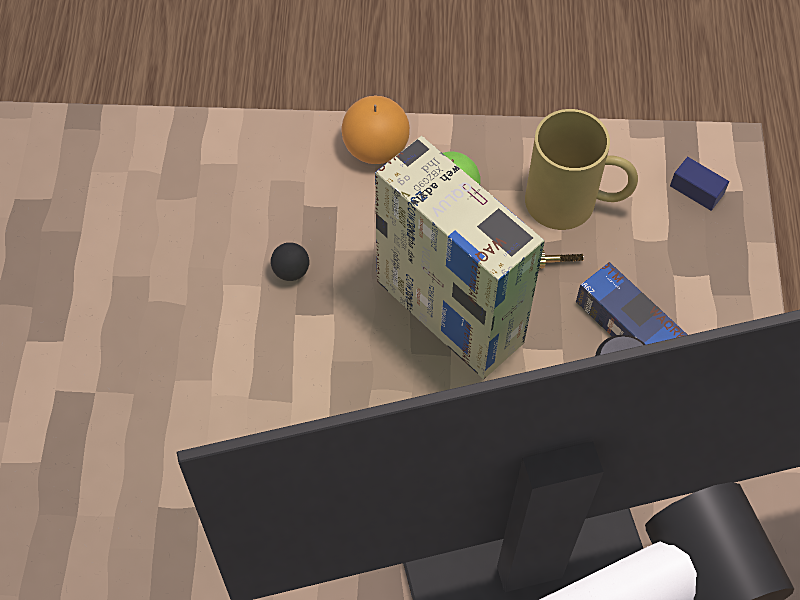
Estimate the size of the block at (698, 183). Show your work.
True span ≈ 5.5 cm
Edge pixels: (677, 170), (721, 197)
Apparent span = √((721 − 677)² + (197 − 170)²) = 52 px
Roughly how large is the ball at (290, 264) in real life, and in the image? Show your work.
True span ≈ 3.9 cm
Edge pixels: (290, 242), (290, 280)
Apparent span = 280 − 242 = 38 px
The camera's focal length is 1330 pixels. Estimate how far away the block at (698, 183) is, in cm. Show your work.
Distance = focal length × true span / apparent span = 1330 × 5.5 / 52 = 140.7 cm
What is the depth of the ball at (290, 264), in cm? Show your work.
Distance = focal length × true span / apparent span = 1330 × 3.9 / 38 = 136.5 cm
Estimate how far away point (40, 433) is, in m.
1.296
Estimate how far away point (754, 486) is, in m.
1.275
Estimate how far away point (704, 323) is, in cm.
135.8
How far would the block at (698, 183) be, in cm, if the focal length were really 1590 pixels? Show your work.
Distance = focal length × true span / apparent span = 1590 × 5.5 / 52 = 168.2 cm
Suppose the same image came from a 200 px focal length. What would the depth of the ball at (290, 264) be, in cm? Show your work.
Distance = focal length × true span / apparent span = 200 × 3.9 / 38 = 20.5 cm
